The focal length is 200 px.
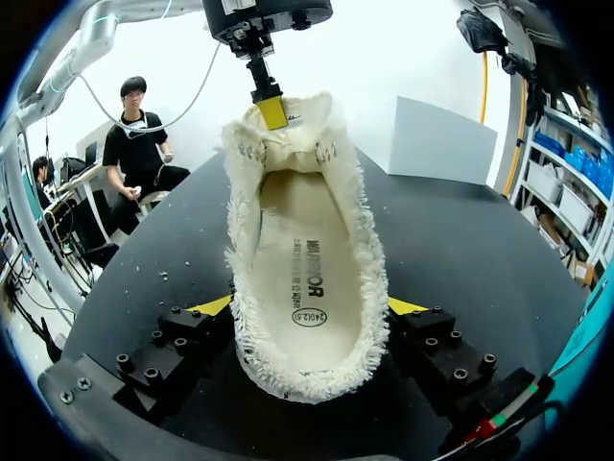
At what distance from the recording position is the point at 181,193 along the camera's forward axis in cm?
26.9

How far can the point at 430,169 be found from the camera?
32.6 cm

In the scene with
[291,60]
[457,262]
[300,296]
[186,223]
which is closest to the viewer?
[300,296]

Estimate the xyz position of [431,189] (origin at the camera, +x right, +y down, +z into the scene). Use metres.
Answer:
(0.203, -0.064, 0.287)

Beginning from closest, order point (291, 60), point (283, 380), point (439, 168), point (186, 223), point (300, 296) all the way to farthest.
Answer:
point (283, 380) → point (300, 296) → point (186, 223) → point (439, 168) → point (291, 60)

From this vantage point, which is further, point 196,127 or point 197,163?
point 197,163

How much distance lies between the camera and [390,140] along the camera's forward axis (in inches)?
11.88

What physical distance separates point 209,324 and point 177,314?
0.016 meters

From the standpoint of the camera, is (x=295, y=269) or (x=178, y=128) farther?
(x=178, y=128)

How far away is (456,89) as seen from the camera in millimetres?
1077

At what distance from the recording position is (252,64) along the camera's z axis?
0.157 m

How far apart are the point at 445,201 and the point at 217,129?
1627 mm

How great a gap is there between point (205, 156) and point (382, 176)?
1.628m

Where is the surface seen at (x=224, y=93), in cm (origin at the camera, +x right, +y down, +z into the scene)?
(-63.7, -101.6, 118.5)

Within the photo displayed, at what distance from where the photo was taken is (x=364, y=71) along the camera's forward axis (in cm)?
110.9

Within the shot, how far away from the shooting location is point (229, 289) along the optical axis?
13.1 centimetres

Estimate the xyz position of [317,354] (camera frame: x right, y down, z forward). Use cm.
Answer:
(0.4, 6.0, 8.3)

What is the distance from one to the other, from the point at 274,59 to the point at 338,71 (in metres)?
0.463

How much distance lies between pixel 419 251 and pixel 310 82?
1.470 m

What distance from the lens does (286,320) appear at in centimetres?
9.8

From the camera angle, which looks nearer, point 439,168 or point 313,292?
point 313,292

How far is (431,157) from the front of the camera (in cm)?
31.1

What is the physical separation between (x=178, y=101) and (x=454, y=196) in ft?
6.059
